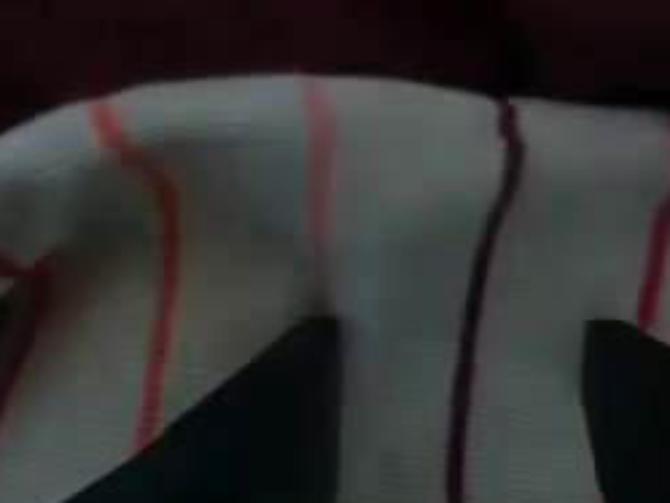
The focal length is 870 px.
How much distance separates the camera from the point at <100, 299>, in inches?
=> 4.3
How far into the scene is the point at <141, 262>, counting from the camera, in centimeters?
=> 10.8
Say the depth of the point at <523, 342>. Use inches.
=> 4.3
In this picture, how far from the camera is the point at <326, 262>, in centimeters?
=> 10.6
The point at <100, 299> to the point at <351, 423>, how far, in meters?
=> 0.034
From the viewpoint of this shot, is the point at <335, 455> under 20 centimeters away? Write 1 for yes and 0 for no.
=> 1
